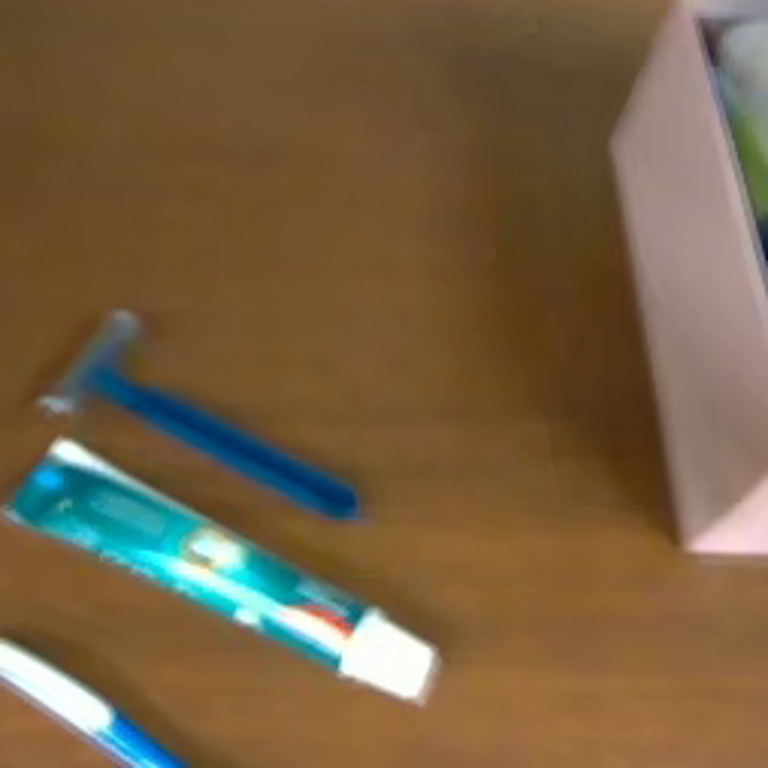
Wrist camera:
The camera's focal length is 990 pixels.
1. As a shutter curtain closes across the frame starting from the left, which is hidden last, the teal toothpaste tube near [83, 500] or the blue razor near [276, 470]?
The blue razor.
2. Sweeping the blue razor near [276, 470] closer to the teal toothpaste tube near [83, 500]: fingers go on which side of the blue razor near [276, 470], left or right, in the camera view?
Right.
